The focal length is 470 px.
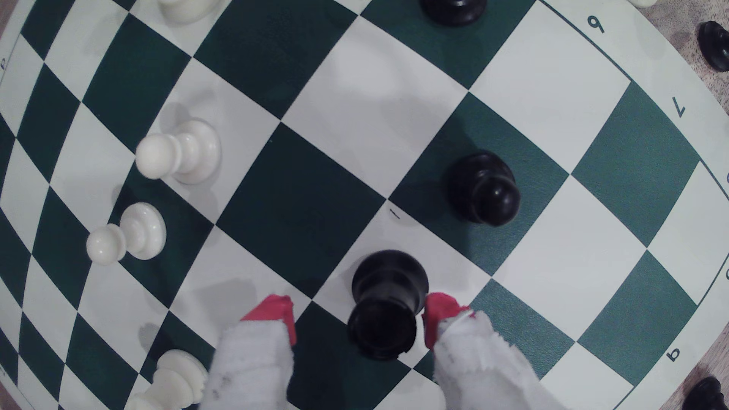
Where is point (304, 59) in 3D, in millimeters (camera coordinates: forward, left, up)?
(122, 22, 43)

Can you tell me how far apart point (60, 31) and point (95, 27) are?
0.024 metres

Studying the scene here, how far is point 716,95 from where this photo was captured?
0.112 m

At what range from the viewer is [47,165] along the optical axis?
0.136 meters

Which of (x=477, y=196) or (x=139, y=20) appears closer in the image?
(x=477, y=196)

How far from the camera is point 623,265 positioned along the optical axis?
0.125m

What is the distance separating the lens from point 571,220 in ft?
0.406

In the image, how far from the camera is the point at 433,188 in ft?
0.413

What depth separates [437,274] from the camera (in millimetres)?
130

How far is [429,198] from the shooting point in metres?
0.126

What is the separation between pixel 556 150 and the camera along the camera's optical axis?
0.397 feet

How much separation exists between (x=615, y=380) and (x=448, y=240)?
0.079m

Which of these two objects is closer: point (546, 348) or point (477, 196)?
point (477, 196)

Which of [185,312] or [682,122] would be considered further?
[185,312]

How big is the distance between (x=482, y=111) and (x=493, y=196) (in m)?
0.034

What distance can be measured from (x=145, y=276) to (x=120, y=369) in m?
0.048

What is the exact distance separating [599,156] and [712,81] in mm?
58

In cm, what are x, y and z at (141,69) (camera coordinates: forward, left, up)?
(12.6, 7.9, 4.7)

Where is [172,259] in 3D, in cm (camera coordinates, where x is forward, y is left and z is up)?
(13.6, 6.7, -1.5)

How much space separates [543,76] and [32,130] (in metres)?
0.190

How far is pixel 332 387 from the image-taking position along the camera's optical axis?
0.455ft
